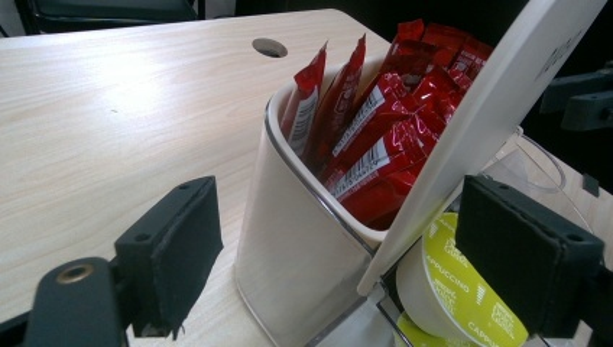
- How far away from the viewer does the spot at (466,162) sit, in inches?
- 3.0 in
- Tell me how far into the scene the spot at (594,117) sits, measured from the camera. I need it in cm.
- 20.5 cm
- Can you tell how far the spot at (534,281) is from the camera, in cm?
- 5.9 cm
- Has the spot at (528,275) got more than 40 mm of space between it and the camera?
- Yep
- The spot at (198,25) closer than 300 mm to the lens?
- Nope
